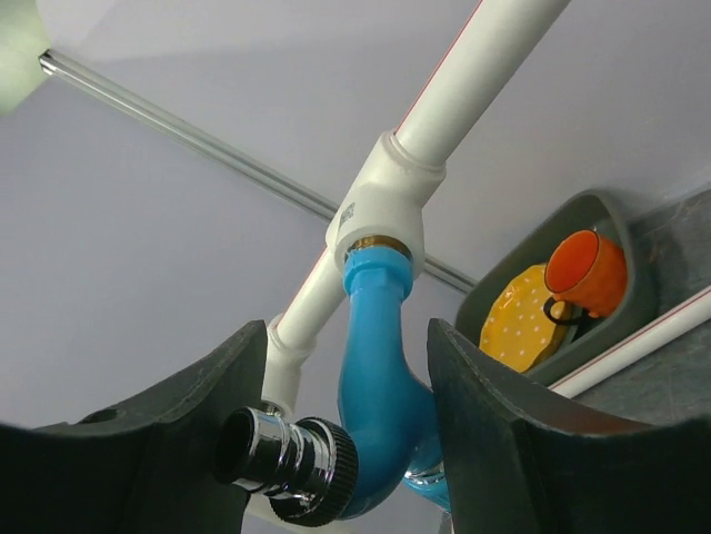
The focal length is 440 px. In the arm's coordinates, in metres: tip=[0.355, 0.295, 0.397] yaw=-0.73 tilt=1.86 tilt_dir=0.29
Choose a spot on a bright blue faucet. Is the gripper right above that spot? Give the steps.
Bright blue faucet: pixel (386, 406)
Spot straight below the gripper: (353, 331)
Error right in the picture ≈ -0.004 m
Error up in the picture ≈ -0.029 m
Picture right, in the arm's axes = (cos(yaw), sin(yaw)) = (cos(-0.73), sin(-0.73)) = (0.745, -0.667)
Picture up, in the arm's axes = (-sin(yaw), cos(yaw)) = (0.667, 0.745)
Move = error right × picture right + error up × picture up = -0.004 × (0.745, -0.667) + (-0.029) × (0.667, 0.745) = (-0.022, -0.019) m
New position = tip + move = (0.355, 0.295) + (-0.022, -0.019) = (0.333, 0.276) m
Length of the move = √((-0.022)² + (-0.019)²) = 0.029 m
Lined up (within 0.02 m)? 0.029 ≥ 0.02, so no
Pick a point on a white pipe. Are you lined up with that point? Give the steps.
White pipe: pixel (502, 30)
Spot straight below the gripper: (353, 331)
Error right in the picture ≈ 0.112 m
Error up in the picture ≈ 0.021 m
Picture right, in the arm's axes = (cos(yaw), sin(yaw)) = (cos(-0.73), sin(-0.73)) = (0.745, -0.667)
Picture up, in the arm's axes = (-sin(yaw), cos(yaw)) = (0.667, 0.745)
Move = error right × picture right + error up × picture up = 0.112 × (0.745, -0.667) + 0.021 × (0.667, 0.745) = (0.097, -0.059) m
New position = tip + move = (0.355, 0.295) + (0.097, -0.059) = (0.452, 0.236) m
Length of the move = √(0.097² + (-0.059)²) = 0.114 m
Lined up (within 0.02 m)? 0.114 ≥ 0.02, so no
